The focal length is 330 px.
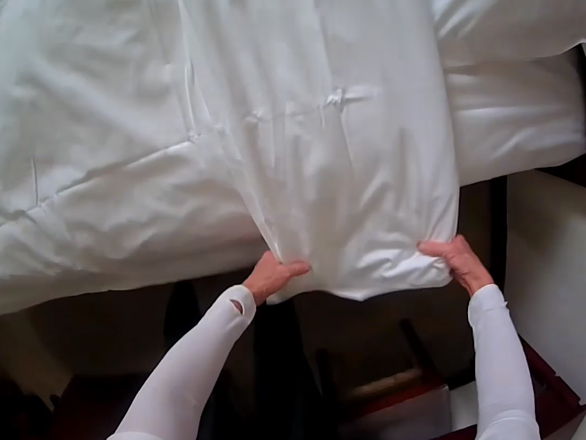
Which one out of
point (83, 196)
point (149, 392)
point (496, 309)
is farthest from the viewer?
point (83, 196)

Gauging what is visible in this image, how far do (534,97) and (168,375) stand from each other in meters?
0.74

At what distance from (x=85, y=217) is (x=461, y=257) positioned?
0.62m

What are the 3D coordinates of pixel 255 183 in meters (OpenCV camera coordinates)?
(-0.055, -0.053, 0.479)

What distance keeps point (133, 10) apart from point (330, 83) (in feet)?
1.03

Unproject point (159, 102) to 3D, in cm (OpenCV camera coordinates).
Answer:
(-19.2, -16.5, 42.4)

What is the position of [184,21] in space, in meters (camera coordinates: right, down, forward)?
(-0.160, -0.285, 0.398)

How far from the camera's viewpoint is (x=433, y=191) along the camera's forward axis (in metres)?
0.49

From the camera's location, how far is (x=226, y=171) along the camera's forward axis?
0.47 metres

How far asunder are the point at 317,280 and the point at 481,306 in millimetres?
294

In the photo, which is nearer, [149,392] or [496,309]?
[149,392]

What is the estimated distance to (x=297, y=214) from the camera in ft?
1.66

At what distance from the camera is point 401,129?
1.487ft

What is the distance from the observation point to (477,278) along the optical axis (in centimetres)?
45.7

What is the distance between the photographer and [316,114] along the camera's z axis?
43.7 cm

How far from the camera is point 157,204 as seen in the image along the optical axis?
488 millimetres

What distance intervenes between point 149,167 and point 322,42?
304mm

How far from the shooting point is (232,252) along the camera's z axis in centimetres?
69.3

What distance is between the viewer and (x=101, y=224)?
48.1 cm

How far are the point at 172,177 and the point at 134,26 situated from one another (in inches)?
9.42

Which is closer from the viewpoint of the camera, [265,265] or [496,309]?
[496,309]

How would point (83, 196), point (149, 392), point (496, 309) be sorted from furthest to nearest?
point (83, 196) > point (496, 309) > point (149, 392)
